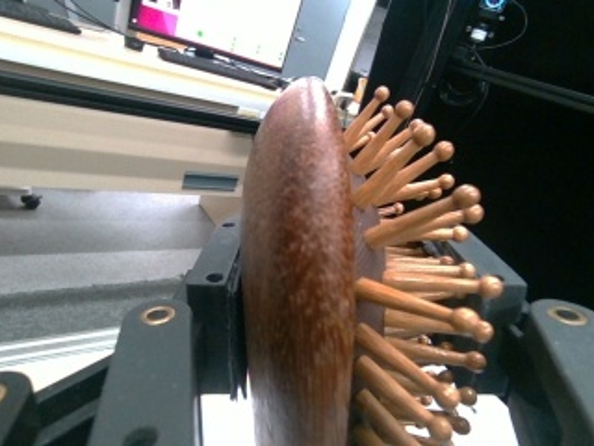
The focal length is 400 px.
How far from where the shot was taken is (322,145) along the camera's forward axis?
0.237 ft

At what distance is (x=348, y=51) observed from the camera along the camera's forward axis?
4.971 meters

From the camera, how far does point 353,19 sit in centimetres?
482.5

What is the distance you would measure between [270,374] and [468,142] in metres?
1.425

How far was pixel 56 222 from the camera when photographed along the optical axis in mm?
1582

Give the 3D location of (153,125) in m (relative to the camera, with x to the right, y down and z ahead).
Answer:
(-0.449, -0.305, 1.254)

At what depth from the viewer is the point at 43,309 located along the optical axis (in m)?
1.192

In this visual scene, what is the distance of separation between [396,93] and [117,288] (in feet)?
3.726

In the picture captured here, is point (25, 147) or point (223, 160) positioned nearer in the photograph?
point (25, 147)

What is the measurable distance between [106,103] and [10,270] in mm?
784

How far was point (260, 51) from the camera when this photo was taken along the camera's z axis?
1628mm

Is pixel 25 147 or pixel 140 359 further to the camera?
pixel 25 147

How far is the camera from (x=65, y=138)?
115.5 cm

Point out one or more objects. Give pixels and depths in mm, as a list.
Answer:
- monitor [218, 23]: 1502 mm

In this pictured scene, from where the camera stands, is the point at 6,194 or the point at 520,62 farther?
the point at 6,194

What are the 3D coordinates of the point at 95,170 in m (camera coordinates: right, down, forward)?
(-0.630, -0.166, 1.253)

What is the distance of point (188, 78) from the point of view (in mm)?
1228

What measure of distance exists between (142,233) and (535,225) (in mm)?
1452
